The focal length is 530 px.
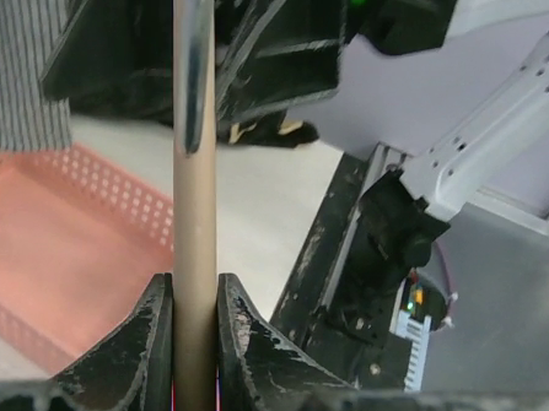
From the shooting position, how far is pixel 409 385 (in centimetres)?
58.6

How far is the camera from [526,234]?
85.6 cm

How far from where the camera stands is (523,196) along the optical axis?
898 millimetres

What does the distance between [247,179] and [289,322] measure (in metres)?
0.236

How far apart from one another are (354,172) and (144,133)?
1.083ft

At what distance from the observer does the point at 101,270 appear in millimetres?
566

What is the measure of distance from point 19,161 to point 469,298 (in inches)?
23.63

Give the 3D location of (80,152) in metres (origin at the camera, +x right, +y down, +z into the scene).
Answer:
(-0.223, -0.061, 0.586)

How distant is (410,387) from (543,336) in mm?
226

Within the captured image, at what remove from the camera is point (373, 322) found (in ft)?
2.063

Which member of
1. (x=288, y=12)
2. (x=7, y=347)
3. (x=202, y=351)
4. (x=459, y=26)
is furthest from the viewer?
(x=7, y=347)

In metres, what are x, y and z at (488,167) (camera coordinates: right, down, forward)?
(0.205, -0.037, 0.547)

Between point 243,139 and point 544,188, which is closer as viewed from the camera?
point 243,139

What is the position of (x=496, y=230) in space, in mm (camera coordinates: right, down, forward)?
(329, 37, 845)

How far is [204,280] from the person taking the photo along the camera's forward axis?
0.120 metres

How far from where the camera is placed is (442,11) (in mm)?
363

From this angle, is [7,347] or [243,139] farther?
[243,139]

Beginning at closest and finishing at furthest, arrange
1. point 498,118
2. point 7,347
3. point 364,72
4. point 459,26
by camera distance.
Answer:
point 459,26 < point 7,347 < point 498,118 < point 364,72

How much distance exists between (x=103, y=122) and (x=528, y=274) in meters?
0.641

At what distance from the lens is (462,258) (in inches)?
30.40

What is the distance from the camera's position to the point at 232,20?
0.892 feet

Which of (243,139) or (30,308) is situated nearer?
(30,308)

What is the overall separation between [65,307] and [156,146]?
0.996ft
